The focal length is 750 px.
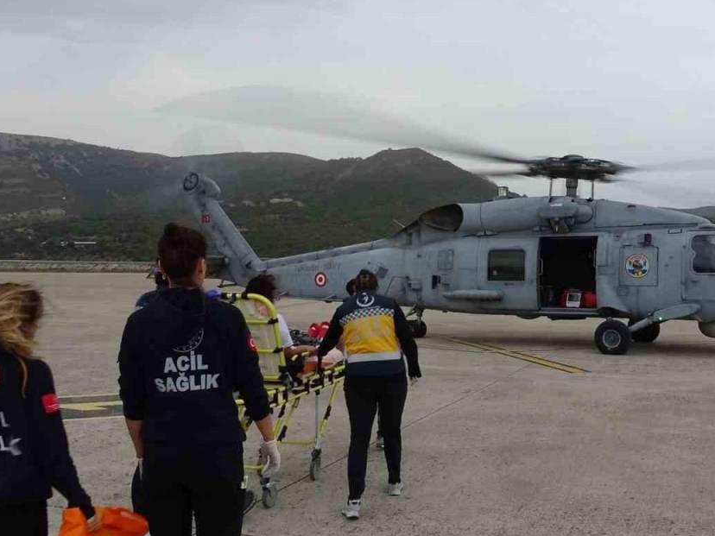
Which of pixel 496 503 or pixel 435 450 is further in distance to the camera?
pixel 435 450

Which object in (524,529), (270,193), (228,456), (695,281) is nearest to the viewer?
(228,456)

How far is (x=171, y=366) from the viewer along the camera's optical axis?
3027mm

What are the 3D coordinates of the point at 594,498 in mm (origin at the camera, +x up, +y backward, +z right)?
(-1606, -5087, 1647)

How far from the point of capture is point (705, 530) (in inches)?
175

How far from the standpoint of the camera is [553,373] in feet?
33.8

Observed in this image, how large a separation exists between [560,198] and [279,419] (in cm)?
867

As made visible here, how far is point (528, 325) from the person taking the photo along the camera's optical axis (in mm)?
17822

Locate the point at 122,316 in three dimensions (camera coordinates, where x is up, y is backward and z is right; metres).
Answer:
(-1.22, -19.43, -5.88)

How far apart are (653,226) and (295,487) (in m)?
9.16

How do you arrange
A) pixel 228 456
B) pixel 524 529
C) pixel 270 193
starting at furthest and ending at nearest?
pixel 270 193
pixel 524 529
pixel 228 456

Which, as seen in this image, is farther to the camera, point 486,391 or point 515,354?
point 515,354

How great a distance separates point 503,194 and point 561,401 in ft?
21.2

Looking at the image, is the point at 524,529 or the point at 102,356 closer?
the point at 524,529

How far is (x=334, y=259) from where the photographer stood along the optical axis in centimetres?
1514

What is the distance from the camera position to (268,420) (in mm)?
3311

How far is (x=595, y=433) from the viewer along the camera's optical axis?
6.82 m

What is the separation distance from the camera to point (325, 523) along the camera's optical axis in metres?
4.82

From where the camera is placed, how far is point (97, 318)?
18647 millimetres

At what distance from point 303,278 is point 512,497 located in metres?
10.5

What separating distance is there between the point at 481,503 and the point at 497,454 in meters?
1.19

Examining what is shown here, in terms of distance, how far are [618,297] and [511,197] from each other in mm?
2803

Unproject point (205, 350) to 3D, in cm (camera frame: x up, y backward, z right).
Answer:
(-33, -303, -60)
